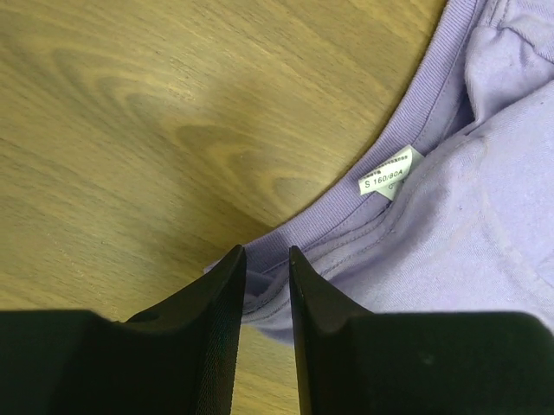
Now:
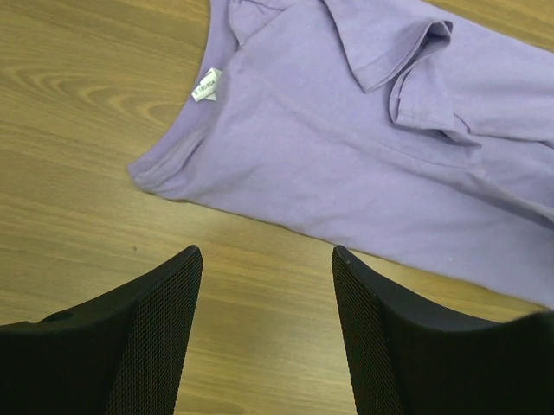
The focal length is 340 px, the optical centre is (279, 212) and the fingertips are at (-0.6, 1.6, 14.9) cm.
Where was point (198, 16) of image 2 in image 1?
[409, 30]
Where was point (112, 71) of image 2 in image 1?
[229, 95]
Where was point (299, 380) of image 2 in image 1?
out of view
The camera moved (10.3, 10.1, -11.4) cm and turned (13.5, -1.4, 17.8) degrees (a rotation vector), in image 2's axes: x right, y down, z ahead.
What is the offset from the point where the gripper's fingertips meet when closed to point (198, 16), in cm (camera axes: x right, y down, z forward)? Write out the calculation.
Same point in image 1: (409, 30)
Lens distortion: small
With the camera's turn undone = (409, 30) rotated by (-13.5, 1.4, -17.8) degrees = (360, 93)
Shift in x = 360 - 198 = 162 px
Pixels from centre = 360 - 279 = 81 px
Depth = (focal length * move right - pixels from centre * move ahead) / shift = (340 * 10.3 - 81 * (-11.4)) / 162 = (3502 - (-923.4)) / 162 = 4425.4 / 162 = 27.3 cm
Right of the camera ~ -6.6 cm
Down from the camera ~ -15.9 cm
From the fingertips = (right, down, depth) - fingertips = (-6.6, -15.9, 27.3) - (-0.6, 1.6, 14.9) = (-6.0, -17.5, 12.4) cm
Between the fingers? no
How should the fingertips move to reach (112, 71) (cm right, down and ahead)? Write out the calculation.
Same point in image 1: (229, 95)
Lens distortion: small
With the camera's turn undone = (229, 95) rotated by (-13.5, 1.4, -17.8) degrees = (220, 197)
Shift in y = 197 - 71 = 126 px
Pixels from centre = 197 - 212 = -15 px
Depth = (focal length * move down - pixels from centre * move ahead) / shift = (340 * 10.1 - (-15) * (-11.4)) / 126 = (3434 - 171) / 126 = 3263 / 126 = 25.9 cm
Right of the camera ~ -12.9 cm
Down from the camera ~ -10.9 cm
From the fingertips = (right, down, depth) - fingertips = (-12.9, -10.9, 25.9) - (-0.6, 1.6, 14.9) = (-12.3, -12.5, 11.0) cm
Between the fingers? no
